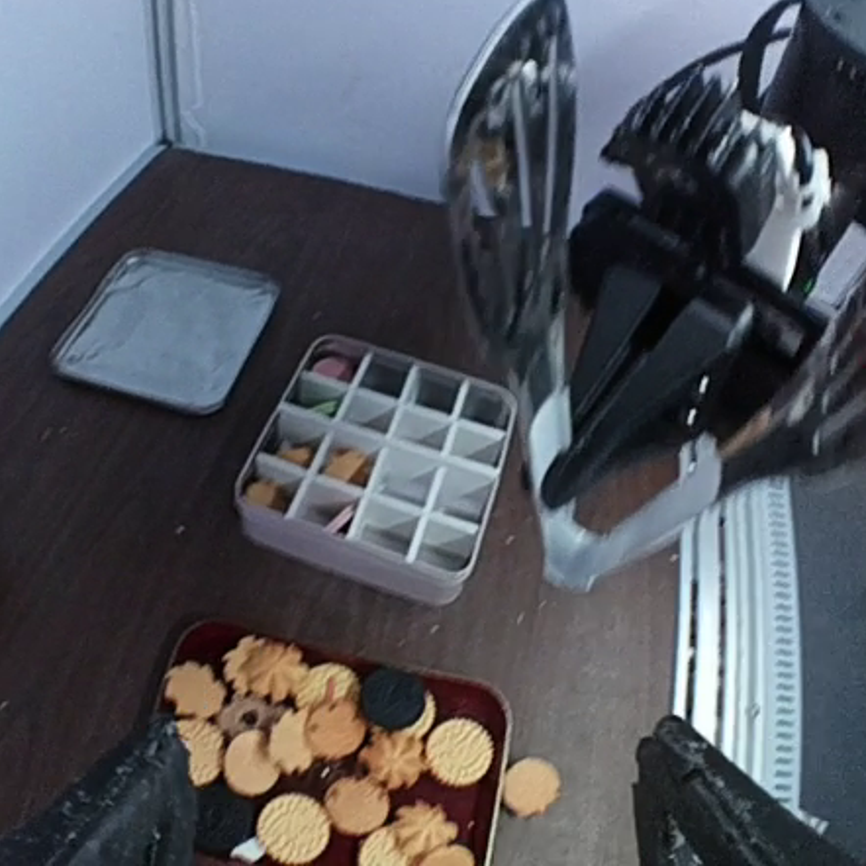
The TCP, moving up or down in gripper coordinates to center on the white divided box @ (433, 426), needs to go 13.9 centimetres down.
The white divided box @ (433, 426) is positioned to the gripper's right.
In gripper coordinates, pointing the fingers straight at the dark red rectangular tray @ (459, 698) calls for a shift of 3.3 centimetres right and 27.8 centimetres down.
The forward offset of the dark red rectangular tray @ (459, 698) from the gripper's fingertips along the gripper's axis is 25.6 centimetres.
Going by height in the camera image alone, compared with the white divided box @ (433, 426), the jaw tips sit lower.
